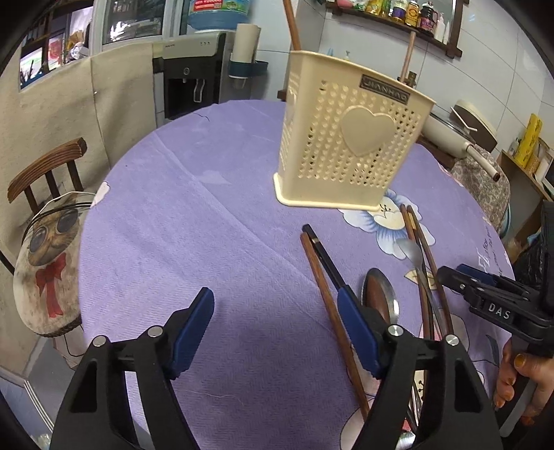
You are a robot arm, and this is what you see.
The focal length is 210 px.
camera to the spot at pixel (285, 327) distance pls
Close to 14 cm.

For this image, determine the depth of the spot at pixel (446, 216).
Roughly 27 cm.

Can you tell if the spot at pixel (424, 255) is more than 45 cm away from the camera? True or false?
False

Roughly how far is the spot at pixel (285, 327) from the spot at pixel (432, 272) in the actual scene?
Roughly 18 cm.

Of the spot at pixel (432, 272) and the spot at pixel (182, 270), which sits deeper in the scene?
The spot at pixel (432, 272) is farther.

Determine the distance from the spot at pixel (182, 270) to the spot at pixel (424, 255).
Around 26 cm.

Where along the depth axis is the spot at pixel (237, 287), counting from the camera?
16 cm.

